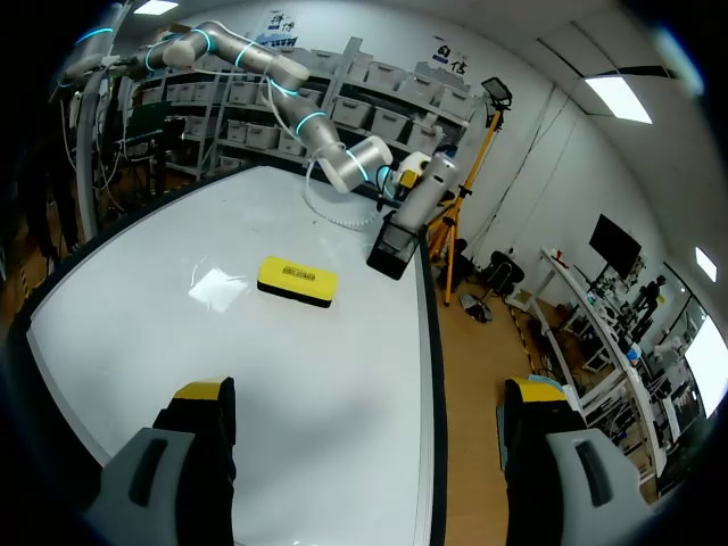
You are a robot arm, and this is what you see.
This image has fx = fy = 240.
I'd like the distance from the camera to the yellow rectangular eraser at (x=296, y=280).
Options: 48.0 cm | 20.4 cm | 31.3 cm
31.3 cm
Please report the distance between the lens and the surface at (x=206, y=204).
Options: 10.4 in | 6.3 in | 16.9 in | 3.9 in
16.9 in
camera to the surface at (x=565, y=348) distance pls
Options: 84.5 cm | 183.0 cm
183.0 cm
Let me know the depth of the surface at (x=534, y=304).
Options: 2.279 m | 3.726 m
2.279 m
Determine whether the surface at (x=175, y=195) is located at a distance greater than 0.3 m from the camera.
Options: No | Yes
Yes
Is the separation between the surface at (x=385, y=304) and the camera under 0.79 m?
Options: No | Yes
Yes
